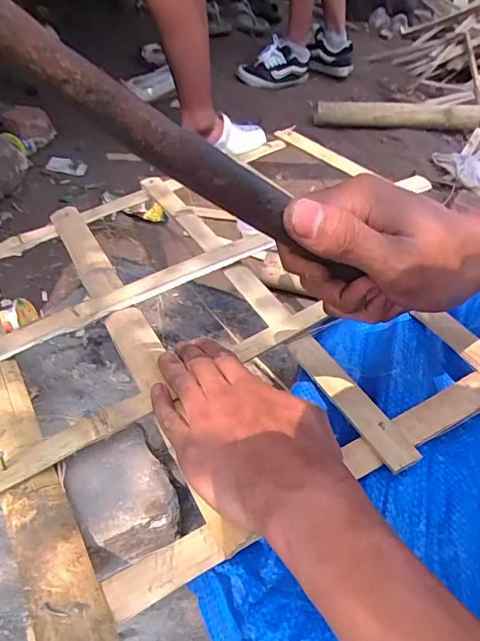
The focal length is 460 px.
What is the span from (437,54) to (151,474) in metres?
2.040

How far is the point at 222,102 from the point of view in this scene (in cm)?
151.3

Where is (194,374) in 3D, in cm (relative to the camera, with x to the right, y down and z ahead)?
(-3.2, 4.0, 32.4)

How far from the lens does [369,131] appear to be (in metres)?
1.539

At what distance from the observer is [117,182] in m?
1.313

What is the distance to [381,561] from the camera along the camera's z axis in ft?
0.579

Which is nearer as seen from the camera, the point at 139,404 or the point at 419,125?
the point at 139,404

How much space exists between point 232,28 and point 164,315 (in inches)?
70.61

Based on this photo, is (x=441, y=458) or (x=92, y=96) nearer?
(x=92, y=96)

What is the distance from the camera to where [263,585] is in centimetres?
26.1

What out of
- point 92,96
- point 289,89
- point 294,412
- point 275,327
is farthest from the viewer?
point 289,89

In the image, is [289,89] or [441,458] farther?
[289,89]

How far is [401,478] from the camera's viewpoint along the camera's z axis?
0.284 m

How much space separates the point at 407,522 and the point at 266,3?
7.832ft

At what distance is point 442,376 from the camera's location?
1.224ft

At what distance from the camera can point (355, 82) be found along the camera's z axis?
173.4cm

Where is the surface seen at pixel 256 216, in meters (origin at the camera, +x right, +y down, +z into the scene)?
(0.008, -0.044, 0.221)

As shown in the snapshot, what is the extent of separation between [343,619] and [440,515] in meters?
0.130

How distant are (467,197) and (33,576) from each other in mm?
1353

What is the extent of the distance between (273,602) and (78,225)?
1.571ft

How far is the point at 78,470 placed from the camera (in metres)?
0.317

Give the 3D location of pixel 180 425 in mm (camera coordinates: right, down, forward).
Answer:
(-39, 70, 297)

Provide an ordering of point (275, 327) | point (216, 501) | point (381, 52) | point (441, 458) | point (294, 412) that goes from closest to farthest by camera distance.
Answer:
point (216, 501) < point (294, 412) < point (441, 458) < point (275, 327) < point (381, 52)
